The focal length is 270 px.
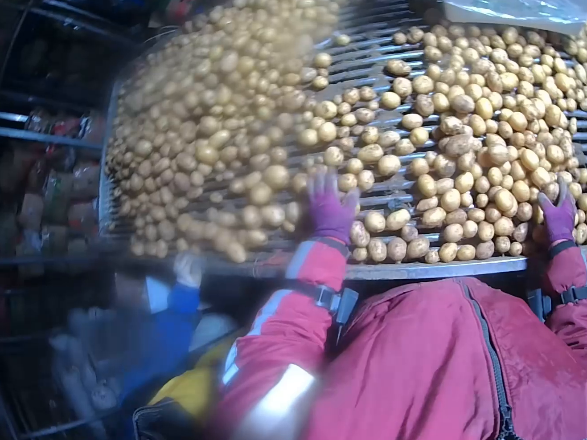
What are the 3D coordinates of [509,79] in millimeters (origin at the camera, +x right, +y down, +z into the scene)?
(485, -310, 409)

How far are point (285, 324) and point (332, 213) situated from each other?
0.216 meters

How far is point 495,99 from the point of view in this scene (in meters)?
0.433

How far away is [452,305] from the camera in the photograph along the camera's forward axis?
11.11 inches

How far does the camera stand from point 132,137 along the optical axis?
29.94 inches

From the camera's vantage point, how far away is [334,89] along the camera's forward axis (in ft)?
2.092

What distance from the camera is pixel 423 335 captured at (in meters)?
0.229

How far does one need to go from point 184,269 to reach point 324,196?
481 millimetres

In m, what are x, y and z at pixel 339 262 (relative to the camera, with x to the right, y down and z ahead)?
(0.077, 0.070, 0.447)

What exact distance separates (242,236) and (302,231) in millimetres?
180

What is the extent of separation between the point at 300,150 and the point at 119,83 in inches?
41.78

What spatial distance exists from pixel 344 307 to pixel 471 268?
271 mm

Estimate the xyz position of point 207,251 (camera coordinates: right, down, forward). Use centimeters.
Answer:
(-26.3, 9.8, 81.1)

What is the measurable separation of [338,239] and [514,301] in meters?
0.314

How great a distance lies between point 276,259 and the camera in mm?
675

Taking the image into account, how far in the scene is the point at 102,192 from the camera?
1064 millimetres

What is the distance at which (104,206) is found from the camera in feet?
3.506

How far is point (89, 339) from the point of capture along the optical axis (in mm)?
2618
